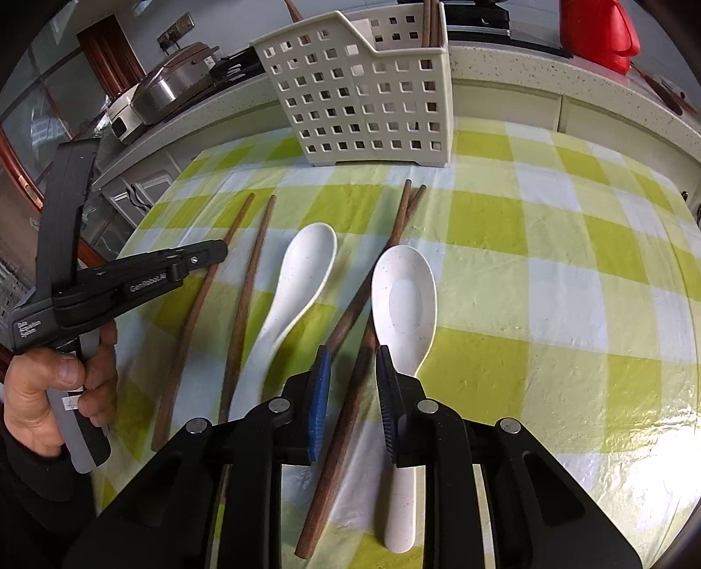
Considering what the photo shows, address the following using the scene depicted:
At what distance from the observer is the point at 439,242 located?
169mm

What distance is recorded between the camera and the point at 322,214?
0.212 meters

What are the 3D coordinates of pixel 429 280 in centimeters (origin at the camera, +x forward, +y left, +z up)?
(13.0, -3.8, 0.4)

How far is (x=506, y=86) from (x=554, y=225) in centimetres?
18.2

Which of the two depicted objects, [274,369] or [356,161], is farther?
[356,161]

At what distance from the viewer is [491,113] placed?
0.779 feet

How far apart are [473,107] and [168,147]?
61.1cm

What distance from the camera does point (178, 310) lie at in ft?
0.652

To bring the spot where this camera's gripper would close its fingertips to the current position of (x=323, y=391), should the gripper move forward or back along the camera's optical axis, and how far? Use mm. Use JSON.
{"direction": "back", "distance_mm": 39}

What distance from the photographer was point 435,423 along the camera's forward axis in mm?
65

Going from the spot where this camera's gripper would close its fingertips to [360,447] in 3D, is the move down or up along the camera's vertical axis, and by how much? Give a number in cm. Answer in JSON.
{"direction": "down", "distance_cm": 4.0}

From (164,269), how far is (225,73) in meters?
0.639

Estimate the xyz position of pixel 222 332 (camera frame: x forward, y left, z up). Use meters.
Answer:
(0.173, 0.091, -0.030)

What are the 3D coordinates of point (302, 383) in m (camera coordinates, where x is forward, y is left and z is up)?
(0.089, 0.018, -0.033)

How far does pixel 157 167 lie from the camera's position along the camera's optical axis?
0.529m

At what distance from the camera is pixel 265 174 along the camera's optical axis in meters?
0.279

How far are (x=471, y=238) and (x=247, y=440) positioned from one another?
0.546 ft

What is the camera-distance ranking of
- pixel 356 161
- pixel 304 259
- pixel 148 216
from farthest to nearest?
pixel 148 216 → pixel 356 161 → pixel 304 259

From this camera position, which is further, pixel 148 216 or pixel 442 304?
pixel 148 216

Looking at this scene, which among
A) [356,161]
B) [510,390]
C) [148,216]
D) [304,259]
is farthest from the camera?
[148,216]

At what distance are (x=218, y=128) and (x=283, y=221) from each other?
13.16 inches

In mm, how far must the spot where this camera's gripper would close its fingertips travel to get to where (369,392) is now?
18

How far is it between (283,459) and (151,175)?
848mm

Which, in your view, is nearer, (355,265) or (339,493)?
(339,493)

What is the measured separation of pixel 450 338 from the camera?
0.134 meters

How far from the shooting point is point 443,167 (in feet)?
0.688

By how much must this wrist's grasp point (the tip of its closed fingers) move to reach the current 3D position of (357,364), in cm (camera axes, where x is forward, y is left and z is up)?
(0.7, -0.2, -0.2)
